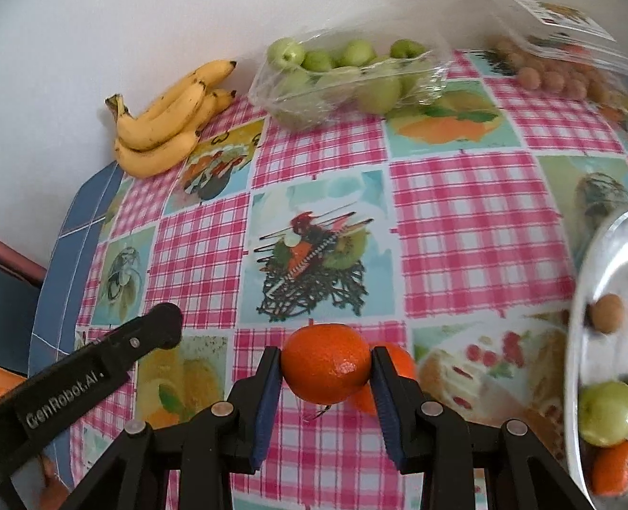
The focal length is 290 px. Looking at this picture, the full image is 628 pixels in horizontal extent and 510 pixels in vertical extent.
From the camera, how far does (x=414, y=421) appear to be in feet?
0.218

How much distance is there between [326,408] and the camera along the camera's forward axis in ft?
0.532

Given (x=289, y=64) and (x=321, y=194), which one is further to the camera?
(x=289, y=64)

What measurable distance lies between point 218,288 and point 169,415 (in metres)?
0.121

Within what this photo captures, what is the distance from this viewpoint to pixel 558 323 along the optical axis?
130 mm

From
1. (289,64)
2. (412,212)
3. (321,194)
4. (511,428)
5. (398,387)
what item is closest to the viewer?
(511,428)

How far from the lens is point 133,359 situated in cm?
11.2

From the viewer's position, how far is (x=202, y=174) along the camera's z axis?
307 mm

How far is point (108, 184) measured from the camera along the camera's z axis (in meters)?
0.441

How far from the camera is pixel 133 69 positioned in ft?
1.021

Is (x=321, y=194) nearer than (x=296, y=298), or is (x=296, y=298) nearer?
(x=296, y=298)

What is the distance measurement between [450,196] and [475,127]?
0.268ft

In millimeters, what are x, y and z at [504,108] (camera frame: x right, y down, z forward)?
(178, -145, 208)

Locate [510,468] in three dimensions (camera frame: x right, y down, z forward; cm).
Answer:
(4.6, 4.9, 4.3)

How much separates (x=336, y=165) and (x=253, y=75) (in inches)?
9.12

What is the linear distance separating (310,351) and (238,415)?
0.125ft

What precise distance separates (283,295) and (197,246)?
110mm

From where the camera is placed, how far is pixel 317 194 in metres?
0.232

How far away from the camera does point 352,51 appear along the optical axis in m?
0.258

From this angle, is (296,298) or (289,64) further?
(289,64)

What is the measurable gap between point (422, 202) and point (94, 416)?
0.404 m

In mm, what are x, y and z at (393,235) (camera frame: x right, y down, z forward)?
(55, -14, 195)

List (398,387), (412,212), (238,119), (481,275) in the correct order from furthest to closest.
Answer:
(238,119), (412,212), (481,275), (398,387)
